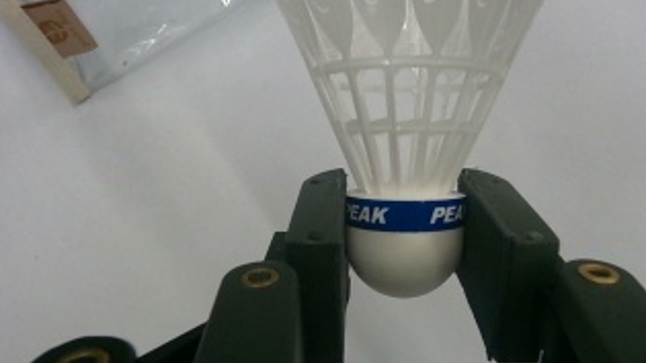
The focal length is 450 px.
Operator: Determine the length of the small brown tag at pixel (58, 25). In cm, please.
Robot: Maybe 2.8 cm.
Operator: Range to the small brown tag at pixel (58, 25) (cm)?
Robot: About 20.5 cm from the camera.
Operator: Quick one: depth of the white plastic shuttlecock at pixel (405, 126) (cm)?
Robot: Its depth is about 8.9 cm.
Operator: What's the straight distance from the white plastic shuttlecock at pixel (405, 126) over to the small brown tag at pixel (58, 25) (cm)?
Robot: It's about 20.3 cm.
